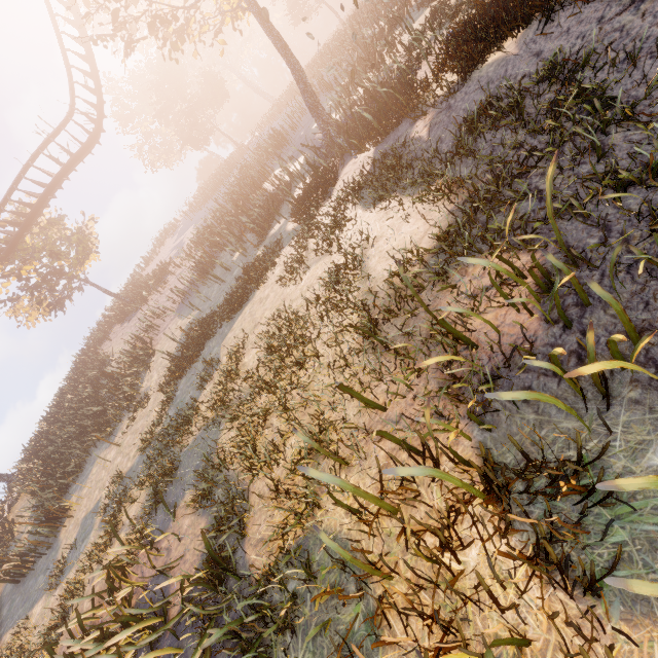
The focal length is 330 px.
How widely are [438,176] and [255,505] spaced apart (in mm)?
6522

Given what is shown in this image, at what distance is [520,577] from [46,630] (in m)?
12.4

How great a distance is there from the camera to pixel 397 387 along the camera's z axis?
13.8 ft

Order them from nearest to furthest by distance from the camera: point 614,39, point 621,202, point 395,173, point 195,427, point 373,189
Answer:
point 621,202, point 614,39, point 395,173, point 373,189, point 195,427

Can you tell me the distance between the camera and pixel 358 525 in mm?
3523

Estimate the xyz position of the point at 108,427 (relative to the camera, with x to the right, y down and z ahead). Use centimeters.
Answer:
(-1038, 462, 1548)

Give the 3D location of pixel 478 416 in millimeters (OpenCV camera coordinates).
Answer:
(1352, 794, 2973)

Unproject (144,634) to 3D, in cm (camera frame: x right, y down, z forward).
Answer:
(-293, 485, 522)

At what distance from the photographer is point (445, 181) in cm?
552

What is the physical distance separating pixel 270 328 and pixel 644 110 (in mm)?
7632

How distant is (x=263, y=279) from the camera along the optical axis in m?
11.0

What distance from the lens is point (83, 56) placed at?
1944cm

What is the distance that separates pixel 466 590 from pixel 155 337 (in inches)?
802

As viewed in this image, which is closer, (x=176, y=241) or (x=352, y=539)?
(x=352, y=539)

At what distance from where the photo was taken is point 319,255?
8.75 m

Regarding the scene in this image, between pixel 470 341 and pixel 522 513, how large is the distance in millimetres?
1615

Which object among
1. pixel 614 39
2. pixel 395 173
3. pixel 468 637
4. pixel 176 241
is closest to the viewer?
pixel 468 637

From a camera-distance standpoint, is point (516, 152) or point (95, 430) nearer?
point (516, 152)

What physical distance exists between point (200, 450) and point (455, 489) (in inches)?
238

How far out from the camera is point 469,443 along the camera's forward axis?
308 centimetres

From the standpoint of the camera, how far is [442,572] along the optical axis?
2.67m

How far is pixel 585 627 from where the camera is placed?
1.93m

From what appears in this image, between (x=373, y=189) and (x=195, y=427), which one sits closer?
(x=373, y=189)
